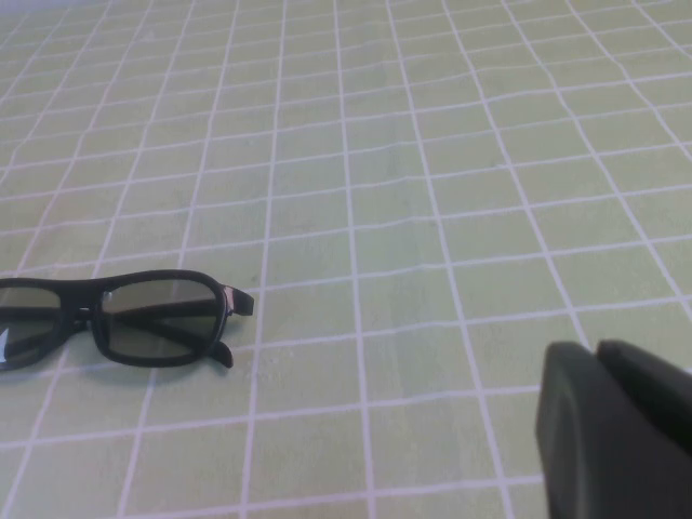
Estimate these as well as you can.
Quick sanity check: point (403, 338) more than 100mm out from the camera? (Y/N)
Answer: Y.
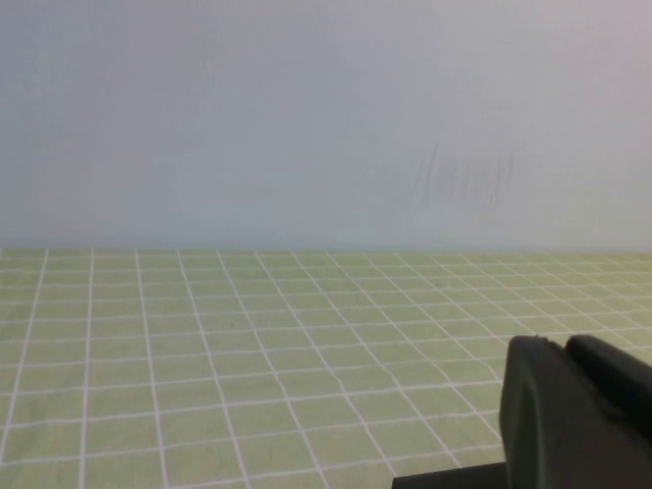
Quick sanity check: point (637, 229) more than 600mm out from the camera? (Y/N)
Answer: Y.
